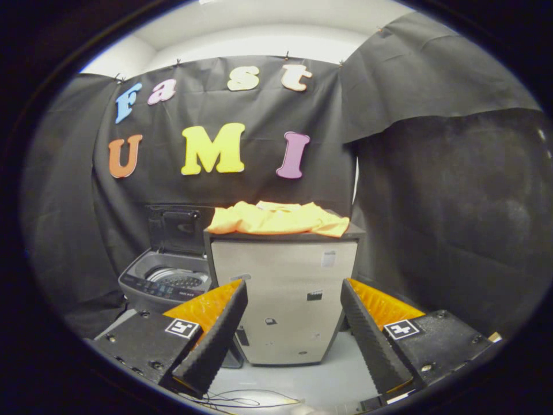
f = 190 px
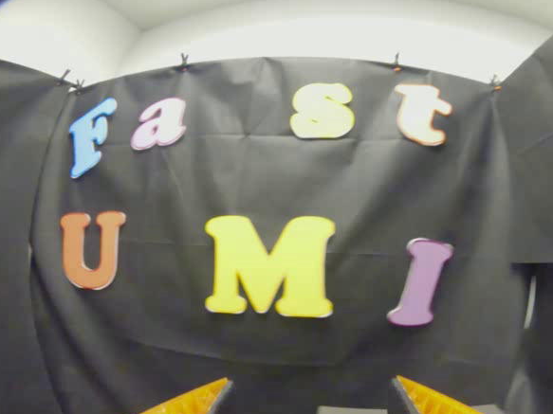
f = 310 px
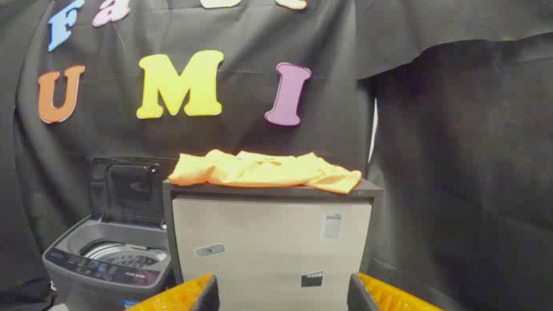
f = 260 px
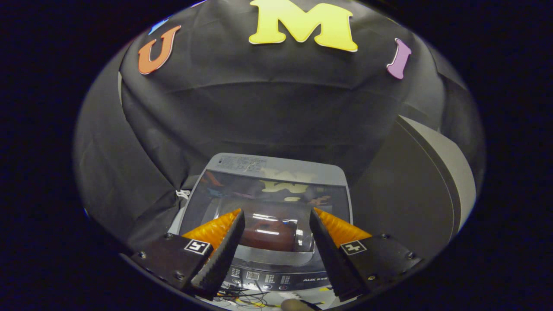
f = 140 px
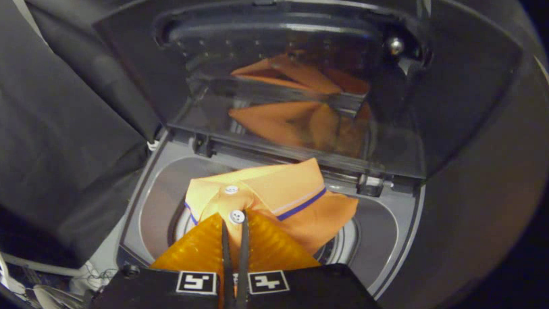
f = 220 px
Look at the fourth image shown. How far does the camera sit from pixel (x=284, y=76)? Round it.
Around 16 inches.
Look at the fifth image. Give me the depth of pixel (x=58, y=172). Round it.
I'd say 24 inches.
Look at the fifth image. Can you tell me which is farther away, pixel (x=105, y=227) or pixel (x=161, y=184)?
Pixel (x=105, y=227), I'd say.
